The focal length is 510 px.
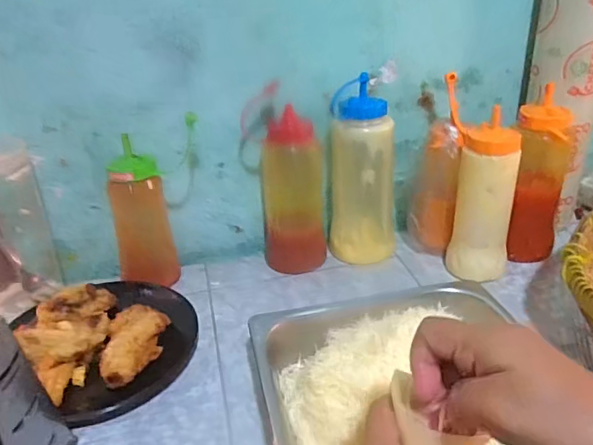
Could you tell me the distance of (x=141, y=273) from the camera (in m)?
0.67

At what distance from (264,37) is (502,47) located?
0.34 metres

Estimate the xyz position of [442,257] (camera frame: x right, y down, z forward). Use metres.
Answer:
(0.204, 0.049, 0.709)

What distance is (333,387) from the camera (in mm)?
438

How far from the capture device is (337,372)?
0.45 m

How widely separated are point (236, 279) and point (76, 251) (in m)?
0.22

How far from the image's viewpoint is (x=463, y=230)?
2.132 ft

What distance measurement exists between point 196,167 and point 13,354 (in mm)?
356

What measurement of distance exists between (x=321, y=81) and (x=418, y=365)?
0.46 metres

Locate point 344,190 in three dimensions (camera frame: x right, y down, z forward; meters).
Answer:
(0.064, -0.042, 0.678)

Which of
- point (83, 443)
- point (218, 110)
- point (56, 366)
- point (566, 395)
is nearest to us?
point (566, 395)

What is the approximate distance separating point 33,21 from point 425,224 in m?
0.54

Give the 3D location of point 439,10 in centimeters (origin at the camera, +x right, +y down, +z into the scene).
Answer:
(18.8, -28.0, 66.9)

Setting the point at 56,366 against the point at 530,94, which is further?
the point at 530,94

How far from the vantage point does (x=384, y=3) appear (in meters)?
0.65

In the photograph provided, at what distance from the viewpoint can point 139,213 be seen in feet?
2.10

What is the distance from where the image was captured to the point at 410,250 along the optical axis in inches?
28.77

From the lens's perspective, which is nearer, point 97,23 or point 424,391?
point 424,391

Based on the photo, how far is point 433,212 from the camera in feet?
2.27

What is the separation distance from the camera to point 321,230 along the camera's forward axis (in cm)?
71.1

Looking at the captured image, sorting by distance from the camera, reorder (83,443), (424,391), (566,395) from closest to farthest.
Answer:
(566,395)
(424,391)
(83,443)

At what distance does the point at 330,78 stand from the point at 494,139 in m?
0.22

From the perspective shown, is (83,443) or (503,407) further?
(83,443)
